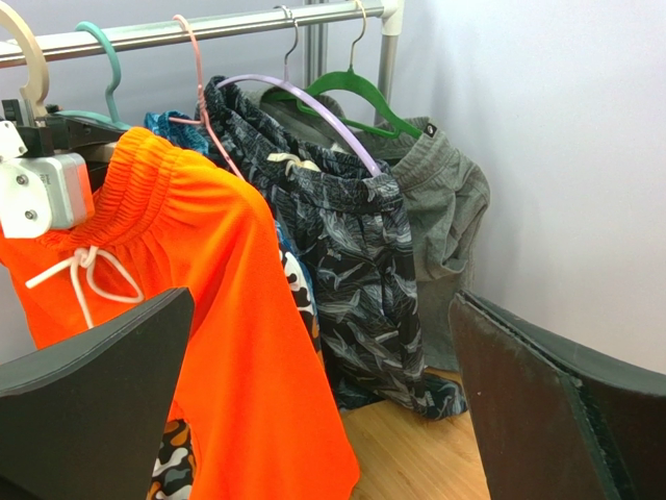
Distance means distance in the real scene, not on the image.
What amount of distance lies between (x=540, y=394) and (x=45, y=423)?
0.09m

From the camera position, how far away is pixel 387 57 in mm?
581

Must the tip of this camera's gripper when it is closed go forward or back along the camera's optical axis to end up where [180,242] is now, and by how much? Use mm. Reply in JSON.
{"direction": "forward", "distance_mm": 193}

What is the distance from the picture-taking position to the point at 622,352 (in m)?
0.60

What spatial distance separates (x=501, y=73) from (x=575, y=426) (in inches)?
23.77

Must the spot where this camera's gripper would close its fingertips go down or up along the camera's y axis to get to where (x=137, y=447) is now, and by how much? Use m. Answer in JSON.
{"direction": "down", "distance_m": 0.032}

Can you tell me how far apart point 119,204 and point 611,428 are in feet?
1.10

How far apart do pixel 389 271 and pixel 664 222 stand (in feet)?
1.01

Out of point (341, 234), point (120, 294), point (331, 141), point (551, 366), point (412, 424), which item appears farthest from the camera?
point (412, 424)

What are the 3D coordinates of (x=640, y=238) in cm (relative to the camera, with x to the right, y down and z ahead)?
(35.9, -1.4, 53.2)

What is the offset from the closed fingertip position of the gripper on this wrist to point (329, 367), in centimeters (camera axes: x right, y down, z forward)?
(-0.2, 17.9, 60.3)

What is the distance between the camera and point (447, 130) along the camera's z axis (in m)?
0.69

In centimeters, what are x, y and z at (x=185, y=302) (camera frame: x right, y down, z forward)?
(-4.9, 1.7, 14.7)

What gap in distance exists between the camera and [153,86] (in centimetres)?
71.2

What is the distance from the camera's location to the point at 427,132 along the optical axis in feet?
1.81

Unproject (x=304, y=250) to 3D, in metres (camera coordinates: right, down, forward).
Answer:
(-0.038, 0.001, 0.586)

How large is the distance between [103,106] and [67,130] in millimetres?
456

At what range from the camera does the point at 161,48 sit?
0.69m

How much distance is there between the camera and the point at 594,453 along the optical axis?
7.2 centimetres

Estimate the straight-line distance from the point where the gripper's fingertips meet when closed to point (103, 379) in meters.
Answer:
0.07

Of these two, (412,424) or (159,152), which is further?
(412,424)

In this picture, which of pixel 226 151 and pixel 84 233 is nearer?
pixel 84 233

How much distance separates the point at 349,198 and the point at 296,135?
141 mm

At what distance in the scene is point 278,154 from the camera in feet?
1.90

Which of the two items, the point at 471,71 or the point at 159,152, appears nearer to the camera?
the point at 159,152

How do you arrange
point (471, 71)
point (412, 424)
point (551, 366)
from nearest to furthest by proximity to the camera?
point (551, 366)
point (471, 71)
point (412, 424)

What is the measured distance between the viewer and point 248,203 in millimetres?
314
